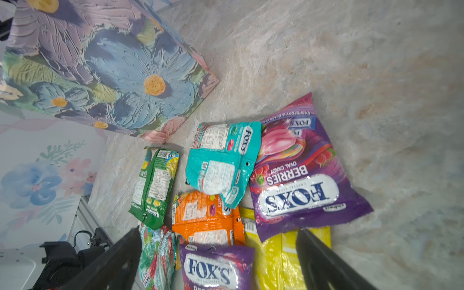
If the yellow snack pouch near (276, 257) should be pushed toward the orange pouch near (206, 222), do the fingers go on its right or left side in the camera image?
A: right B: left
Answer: A
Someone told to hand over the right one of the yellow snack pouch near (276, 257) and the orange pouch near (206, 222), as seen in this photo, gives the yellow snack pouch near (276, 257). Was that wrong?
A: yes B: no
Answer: B
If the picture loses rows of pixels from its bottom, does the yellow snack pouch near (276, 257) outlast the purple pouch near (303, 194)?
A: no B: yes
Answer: A
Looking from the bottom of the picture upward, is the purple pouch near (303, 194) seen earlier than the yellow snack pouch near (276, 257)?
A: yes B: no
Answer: B
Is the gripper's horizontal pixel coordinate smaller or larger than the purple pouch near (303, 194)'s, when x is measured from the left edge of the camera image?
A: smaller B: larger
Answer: A
